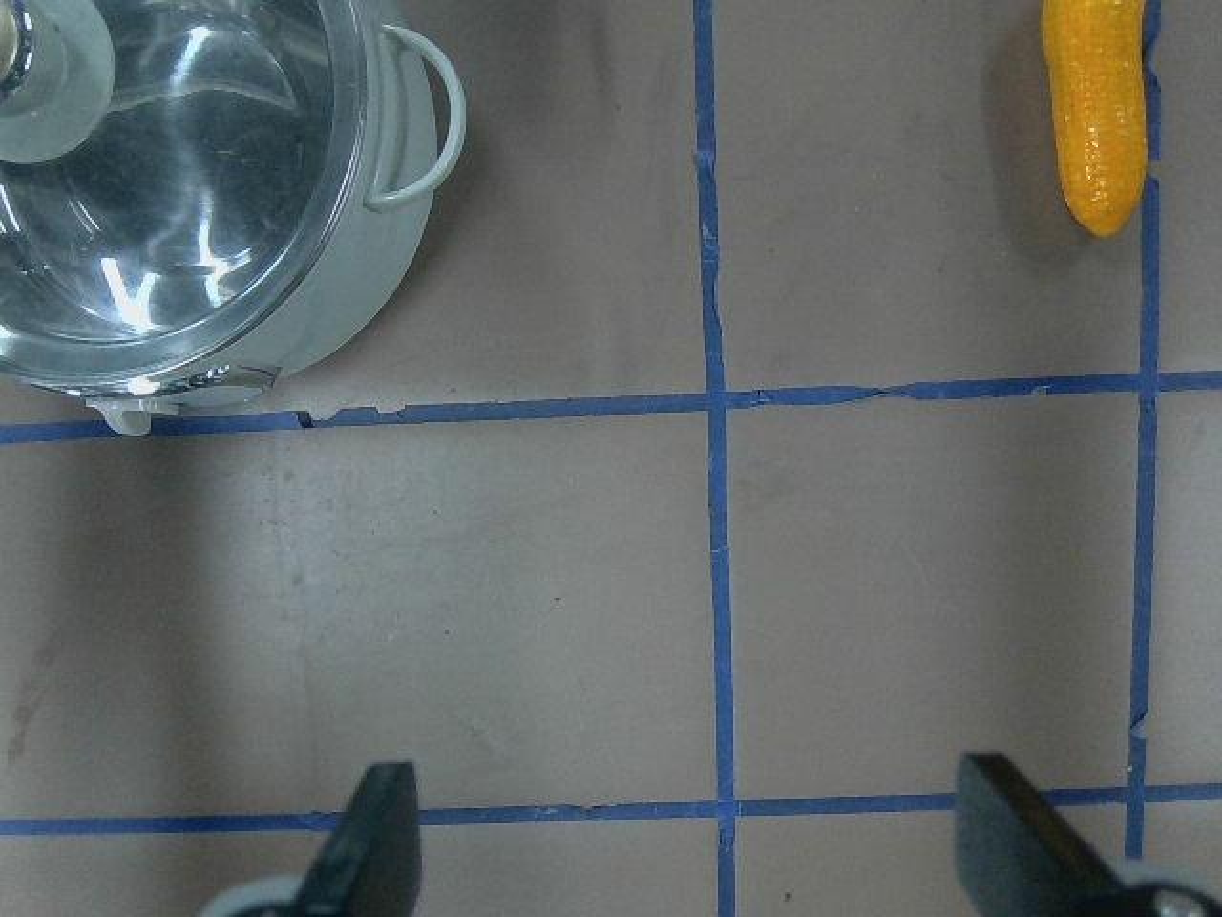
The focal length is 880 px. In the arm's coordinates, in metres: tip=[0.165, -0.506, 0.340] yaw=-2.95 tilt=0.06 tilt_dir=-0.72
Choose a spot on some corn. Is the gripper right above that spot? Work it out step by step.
Corn: pixel (1093, 37)
Spot straight below the gripper: (659, 531)
Gap right in the picture ≈ 0.215 m
Gap up in the picture ≈ 0.247 m
Picture right, in the arm's axes = (cos(yaw), sin(yaw)) = (cos(-2.95), sin(-2.95)) = (-0.982, -0.190)
Picture up, in the arm's axes = (-sin(yaw), cos(yaw)) = (0.190, -0.982)
Move = gap right · picture right + gap up · picture up = 0.215 · (-0.982, -0.190) + 0.247 · (0.190, -0.982) = (-0.164, -0.283) m
Goal = tip + move = (0.165, -0.506) + (-0.164, -0.283) = (0.001, -0.789) m
Distance to move = √((-0.164)² + (-0.283)²) = 0.327 m
Lined up (within 0.02 m)? 0.327 ≥ 0.02, so no
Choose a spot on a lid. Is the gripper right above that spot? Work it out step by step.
Lid: pixel (167, 220)
Spot straight below the gripper: (659, 531)
Gap right in the picture ≈ -0.226 m
Gap up in the picture ≈ 0.159 m
Picture right, in the arm's axes = (cos(yaw), sin(yaw)) = (cos(-2.95), sin(-2.95)) = (-0.982, -0.190)
Picture up, in the arm's axes = (-sin(yaw), cos(yaw)) = (0.190, -0.982)
Move = gap right · picture right + gap up · picture up = -0.226 · (-0.982, -0.190) + 0.159 · (0.190, -0.982) = (0.252, -0.113) m
Goal = tip + move = (0.165, -0.506) + (0.252, -0.113) = (0.417, -0.619) m
Distance to move = √(0.252² + (-0.113)²) = 0.276 m
Lined up (within 0.02 m)? 0.276 ≥ 0.02, so no
